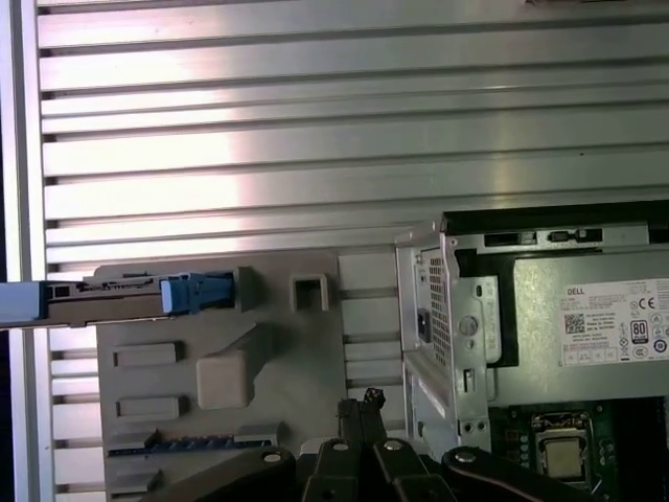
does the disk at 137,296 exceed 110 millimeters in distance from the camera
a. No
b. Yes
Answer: b.
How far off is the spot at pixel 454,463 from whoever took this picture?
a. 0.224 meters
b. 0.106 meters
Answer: b.
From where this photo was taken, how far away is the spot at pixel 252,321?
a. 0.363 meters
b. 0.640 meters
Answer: a.
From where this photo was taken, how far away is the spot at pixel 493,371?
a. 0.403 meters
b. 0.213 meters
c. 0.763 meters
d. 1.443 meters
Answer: b.
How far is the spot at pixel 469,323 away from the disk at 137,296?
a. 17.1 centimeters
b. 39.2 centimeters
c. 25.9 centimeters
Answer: a.
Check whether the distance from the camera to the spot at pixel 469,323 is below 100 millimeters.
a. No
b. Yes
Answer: a.
